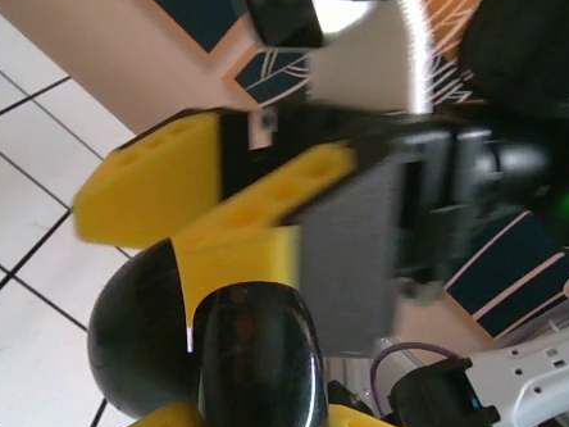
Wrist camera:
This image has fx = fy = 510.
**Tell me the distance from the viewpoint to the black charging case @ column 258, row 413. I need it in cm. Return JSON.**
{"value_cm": 7}

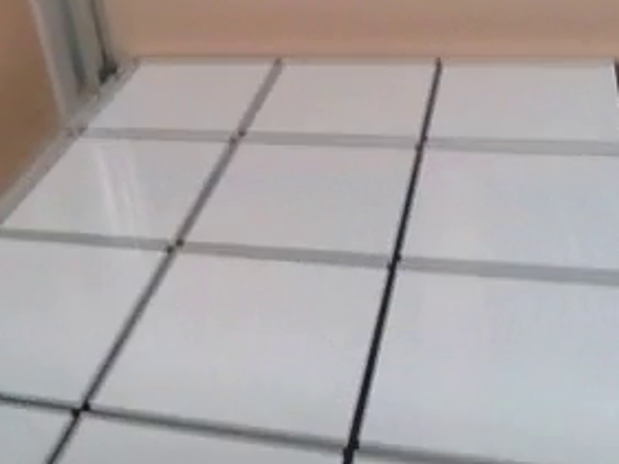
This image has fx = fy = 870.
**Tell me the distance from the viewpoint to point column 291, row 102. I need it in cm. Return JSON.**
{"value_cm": 51}

